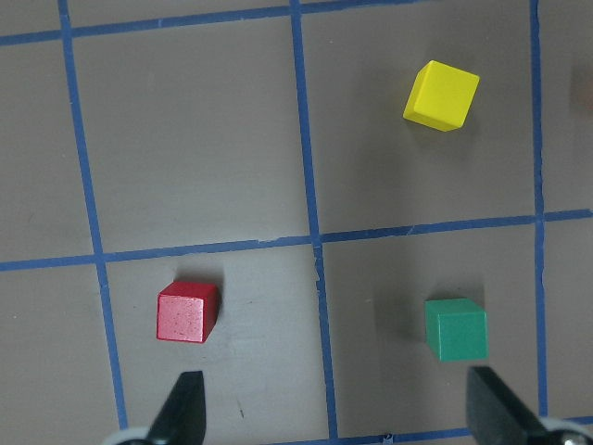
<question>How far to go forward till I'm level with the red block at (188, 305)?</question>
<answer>25.8 centimeters.</answer>
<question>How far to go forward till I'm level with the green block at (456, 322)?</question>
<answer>25.9 centimeters.</answer>
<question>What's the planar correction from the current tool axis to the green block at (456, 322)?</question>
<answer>Right by 14.1 centimeters, down by 6.9 centimeters.</answer>
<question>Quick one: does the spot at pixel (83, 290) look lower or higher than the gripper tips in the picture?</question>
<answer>Higher.</answer>
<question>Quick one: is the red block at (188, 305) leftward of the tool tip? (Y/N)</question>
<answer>Y.</answer>
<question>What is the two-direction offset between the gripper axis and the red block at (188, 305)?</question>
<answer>Left by 12.3 centimeters, down by 5.2 centimeters.</answer>
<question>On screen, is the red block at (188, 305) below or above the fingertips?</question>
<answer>Above.</answer>
